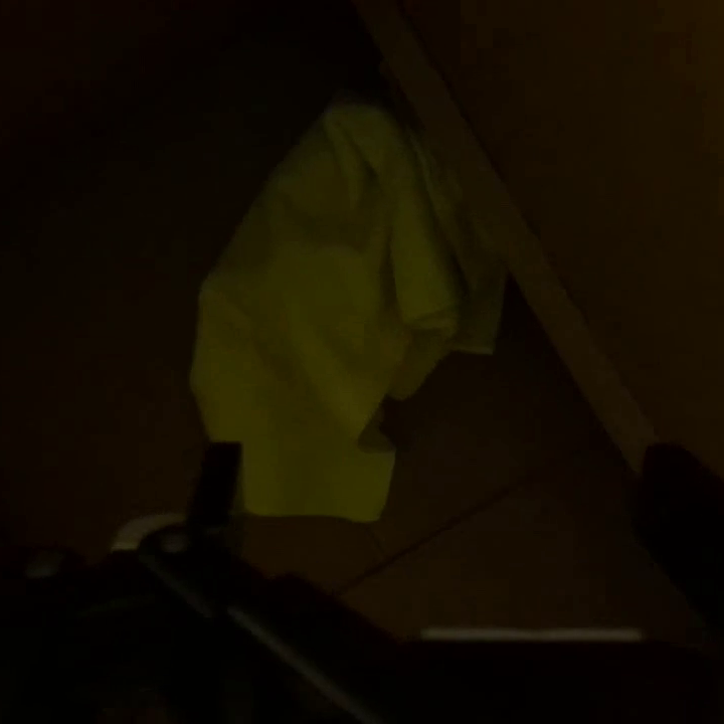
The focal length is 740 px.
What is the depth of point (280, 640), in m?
0.086
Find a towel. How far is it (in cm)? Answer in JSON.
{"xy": [310, 331], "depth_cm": 35.9}
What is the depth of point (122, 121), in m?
0.389
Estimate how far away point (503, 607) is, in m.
0.423
